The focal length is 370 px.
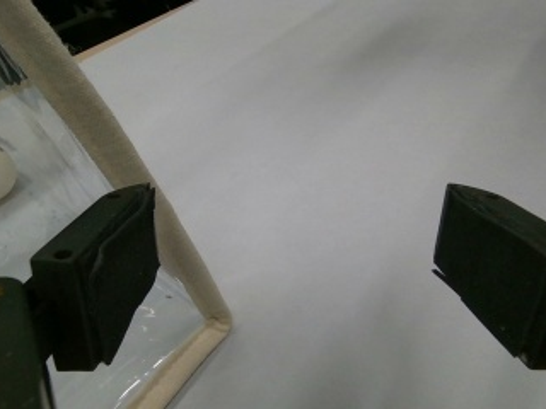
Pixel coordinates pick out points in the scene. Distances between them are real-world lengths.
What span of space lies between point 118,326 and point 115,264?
1.3 centimetres

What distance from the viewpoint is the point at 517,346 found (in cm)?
7.4

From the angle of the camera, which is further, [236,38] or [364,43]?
[236,38]

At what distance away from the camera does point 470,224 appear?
3.37 inches

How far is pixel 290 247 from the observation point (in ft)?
0.589

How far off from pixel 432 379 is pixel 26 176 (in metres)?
0.275

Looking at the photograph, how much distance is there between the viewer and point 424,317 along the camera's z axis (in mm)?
145

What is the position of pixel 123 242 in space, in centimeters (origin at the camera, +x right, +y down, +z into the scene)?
(-3.1, 0.8, 7.7)

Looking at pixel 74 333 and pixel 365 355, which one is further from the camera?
pixel 365 355

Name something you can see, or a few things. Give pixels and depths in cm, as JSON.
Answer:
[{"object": "bag", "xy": [191, 282], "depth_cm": 13.4}]

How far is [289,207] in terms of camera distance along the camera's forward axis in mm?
200

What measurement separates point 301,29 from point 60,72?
1.156ft

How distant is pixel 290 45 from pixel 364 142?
0.179m

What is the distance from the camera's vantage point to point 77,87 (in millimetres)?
86

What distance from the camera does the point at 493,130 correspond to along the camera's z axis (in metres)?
0.225

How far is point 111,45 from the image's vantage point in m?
0.444

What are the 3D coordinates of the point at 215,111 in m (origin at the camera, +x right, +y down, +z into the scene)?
(-0.044, -0.072, 0.286)

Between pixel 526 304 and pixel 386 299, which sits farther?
pixel 386 299
